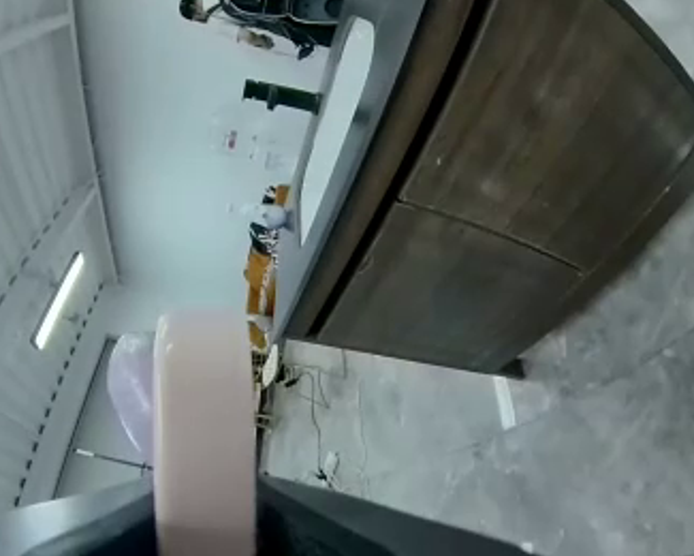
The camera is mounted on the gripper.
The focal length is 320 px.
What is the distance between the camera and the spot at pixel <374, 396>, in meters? 1.76 m
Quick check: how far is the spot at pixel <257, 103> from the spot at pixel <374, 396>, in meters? 2.85 m
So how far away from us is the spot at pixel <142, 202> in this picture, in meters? 3.51 m
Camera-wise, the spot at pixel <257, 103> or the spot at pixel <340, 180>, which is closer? the spot at pixel <340, 180>
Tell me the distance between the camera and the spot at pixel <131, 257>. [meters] 4.15 m
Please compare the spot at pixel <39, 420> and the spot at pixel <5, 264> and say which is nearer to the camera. the spot at pixel <5, 264>
